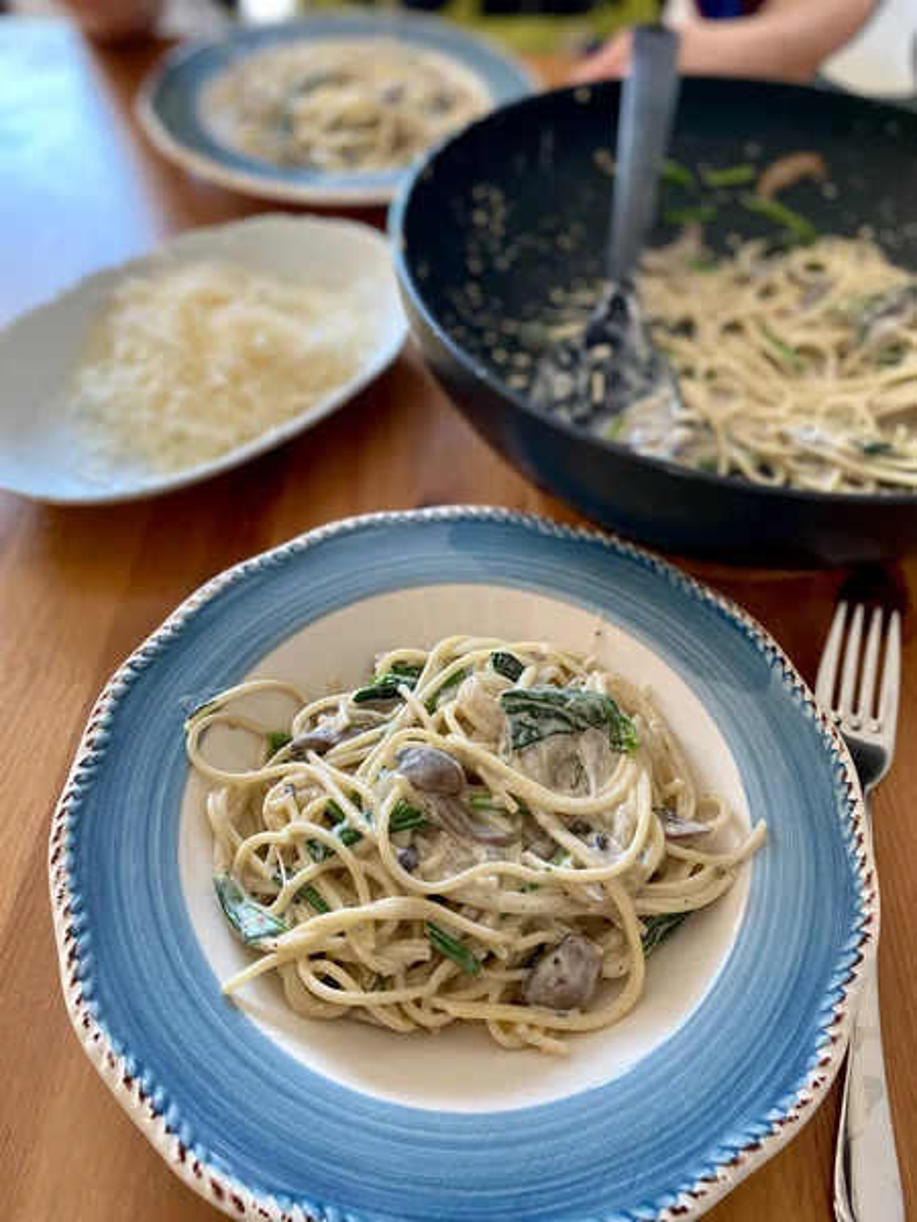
Work out how far the blue rimmed plate at x=300, y=184 is from the camera's viewpoint. Use a full sentence.
The depth of the blue rimmed plate at x=300, y=184 is 0.845 meters.
Work out how far the grated parmesan cheese is from the camera's viewpoint. Use a full sentence.
The depth of the grated parmesan cheese is 0.721 meters.
Work out how far the white plate with pasta at x=325, y=100 is from the camera's viewpoint. Use a full sentence.
The depth of the white plate with pasta at x=325, y=100 is 0.921 meters.
